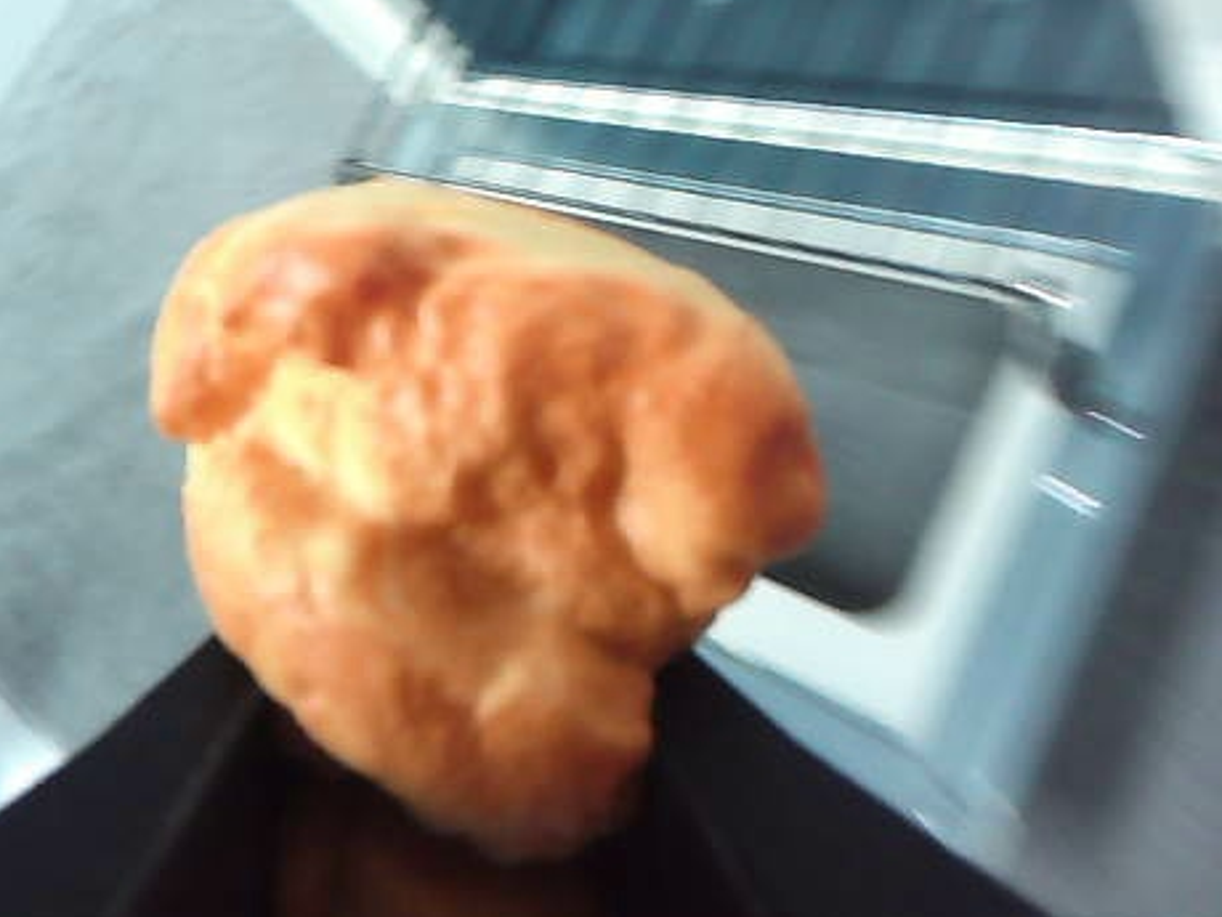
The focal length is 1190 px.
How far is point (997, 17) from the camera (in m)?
0.372
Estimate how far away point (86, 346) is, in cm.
63.3
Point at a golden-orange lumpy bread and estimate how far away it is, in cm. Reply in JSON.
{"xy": [500, 447], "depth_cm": 7.9}
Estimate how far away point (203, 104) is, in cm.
69.1
